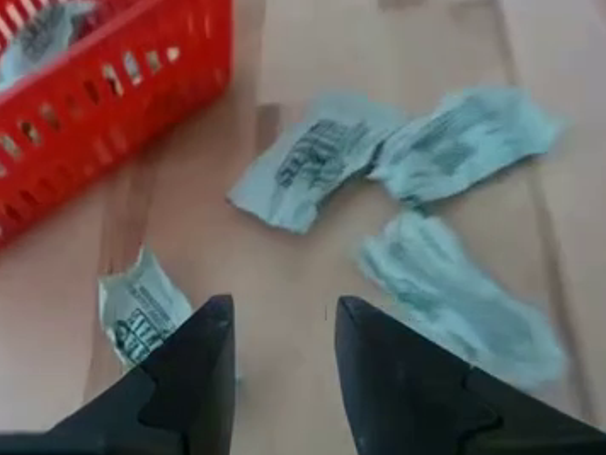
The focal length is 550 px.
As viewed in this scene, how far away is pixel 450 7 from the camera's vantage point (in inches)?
8.25

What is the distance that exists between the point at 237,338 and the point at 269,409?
2.2cm

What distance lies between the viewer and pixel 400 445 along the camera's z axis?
7.6 centimetres

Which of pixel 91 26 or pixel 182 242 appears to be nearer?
pixel 182 242

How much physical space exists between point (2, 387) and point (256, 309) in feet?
0.26

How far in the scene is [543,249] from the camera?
0.16 metres

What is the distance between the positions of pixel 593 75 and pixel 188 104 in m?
0.13

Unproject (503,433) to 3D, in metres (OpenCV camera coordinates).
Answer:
(0.021, 0.022, 0.060)

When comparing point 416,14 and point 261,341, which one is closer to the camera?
point 261,341

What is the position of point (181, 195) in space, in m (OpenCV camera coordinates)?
(-0.041, -0.011, 0.181)

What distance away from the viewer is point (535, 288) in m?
0.15

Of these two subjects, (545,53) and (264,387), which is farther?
(545,53)

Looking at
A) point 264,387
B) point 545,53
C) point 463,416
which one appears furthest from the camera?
point 545,53

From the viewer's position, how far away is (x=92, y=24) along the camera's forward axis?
0.22m

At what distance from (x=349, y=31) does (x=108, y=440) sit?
198 mm

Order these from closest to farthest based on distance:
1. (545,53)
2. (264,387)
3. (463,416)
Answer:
(463,416) → (264,387) → (545,53)

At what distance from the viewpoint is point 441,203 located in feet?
0.56

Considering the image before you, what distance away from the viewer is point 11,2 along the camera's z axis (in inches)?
8.37

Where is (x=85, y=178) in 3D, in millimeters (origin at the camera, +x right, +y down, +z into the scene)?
(-74, -17, 181)

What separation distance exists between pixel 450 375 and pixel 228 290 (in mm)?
97

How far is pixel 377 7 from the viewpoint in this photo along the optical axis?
0.21 meters

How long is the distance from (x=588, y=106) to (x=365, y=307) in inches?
4.77

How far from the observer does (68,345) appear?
0.519ft
